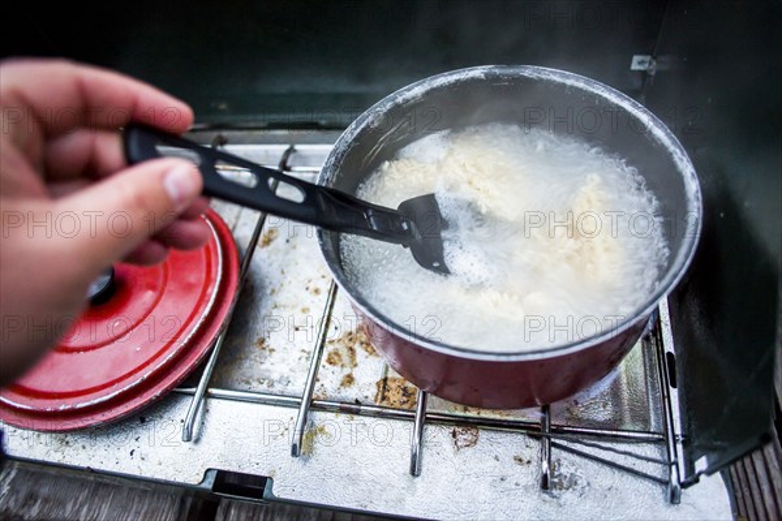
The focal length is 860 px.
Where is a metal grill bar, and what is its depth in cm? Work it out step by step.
Pixel: (433, 418)
Edges: (175, 391), (664, 442)
Apparent span = sqrt((664 - 175)^2 + (442 - 391)^2) = 492 px
True span: about 25.1 cm
Distance from the camera = focal length * true span / apparent span = 860 * 25.1 / 492 = 43.9 cm
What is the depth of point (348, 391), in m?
0.464
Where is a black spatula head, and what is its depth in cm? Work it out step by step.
Pixel: (426, 232)
Edges: (419, 197), (438, 272)
Apparent span = sqrt((438 - 419)^2 + (272 - 197)^2) = 77 px
True span: about 4.0 cm
Distance from the camera = focal length * true span / apparent span = 860 * 4.0 / 77 = 44.7 cm
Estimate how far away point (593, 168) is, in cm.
47.5
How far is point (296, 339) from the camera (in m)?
0.490
